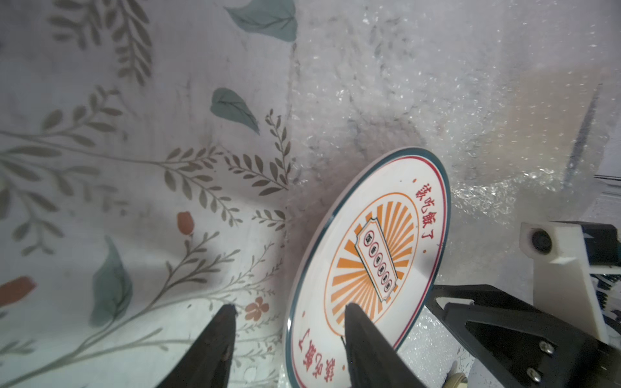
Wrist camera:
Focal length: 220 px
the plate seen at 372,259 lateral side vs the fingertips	right
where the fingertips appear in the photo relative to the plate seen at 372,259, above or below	below
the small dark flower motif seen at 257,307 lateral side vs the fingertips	left
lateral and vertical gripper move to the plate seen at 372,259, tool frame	right 2.2 inches, down 1.0 inches
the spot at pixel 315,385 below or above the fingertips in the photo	below
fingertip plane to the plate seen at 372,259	2.3 inches
